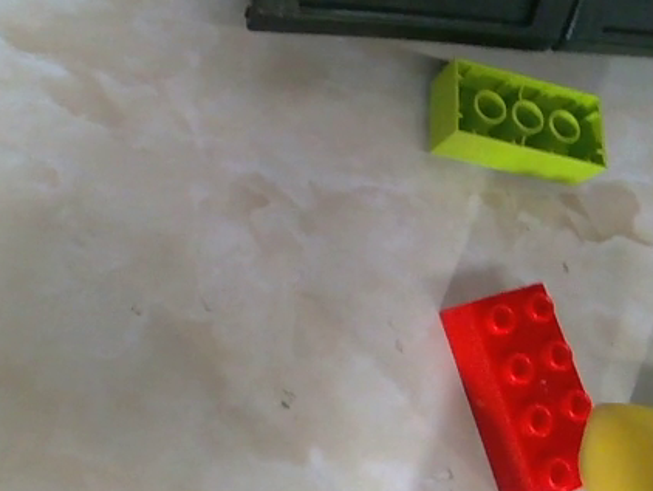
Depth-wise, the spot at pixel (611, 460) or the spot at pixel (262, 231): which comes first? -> The spot at pixel (611, 460) is nearer the lens.
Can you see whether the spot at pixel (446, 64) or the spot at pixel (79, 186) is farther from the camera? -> I think the spot at pixel (446, 64).
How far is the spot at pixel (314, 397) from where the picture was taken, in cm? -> About 19.6 cm.
